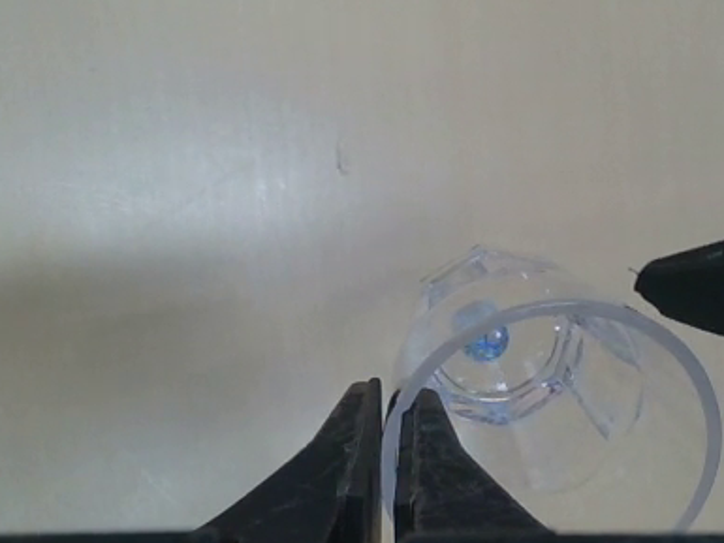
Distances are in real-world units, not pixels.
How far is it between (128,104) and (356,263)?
99mm

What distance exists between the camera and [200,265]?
260 millimetres

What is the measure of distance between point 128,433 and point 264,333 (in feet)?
0.189

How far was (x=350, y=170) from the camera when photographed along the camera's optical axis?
0.959ft

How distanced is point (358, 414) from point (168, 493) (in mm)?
154

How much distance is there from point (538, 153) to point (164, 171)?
17.6 centimetres

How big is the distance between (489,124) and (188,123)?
0.136m

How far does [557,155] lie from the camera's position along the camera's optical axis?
35.1 cm

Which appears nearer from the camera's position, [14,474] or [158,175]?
[14,474]

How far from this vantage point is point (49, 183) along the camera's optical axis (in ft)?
0.774

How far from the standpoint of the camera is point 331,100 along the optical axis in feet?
0.945

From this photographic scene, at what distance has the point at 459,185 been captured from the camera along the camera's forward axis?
0.321 m

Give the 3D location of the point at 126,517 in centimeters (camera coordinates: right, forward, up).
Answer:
(-7.8, 24.5, -8.2)

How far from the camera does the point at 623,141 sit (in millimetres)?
377

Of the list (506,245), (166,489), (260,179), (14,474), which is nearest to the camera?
(14,474)

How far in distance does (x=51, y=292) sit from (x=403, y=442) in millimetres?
163

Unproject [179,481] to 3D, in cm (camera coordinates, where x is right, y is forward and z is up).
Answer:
(-6.3, 25.5, -7.3)

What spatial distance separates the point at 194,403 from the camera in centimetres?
25.8

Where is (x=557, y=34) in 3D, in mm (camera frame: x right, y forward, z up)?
(93, 351, 113)

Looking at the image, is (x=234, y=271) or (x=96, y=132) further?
(x=234, y=271)

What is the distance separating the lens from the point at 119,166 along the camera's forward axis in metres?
0.247

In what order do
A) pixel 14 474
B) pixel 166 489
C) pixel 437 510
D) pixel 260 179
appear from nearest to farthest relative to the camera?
pixel 437 510
pixel 14 474
pixel 166 489
pixel 260 179

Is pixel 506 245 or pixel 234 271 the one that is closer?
pixel 234 271
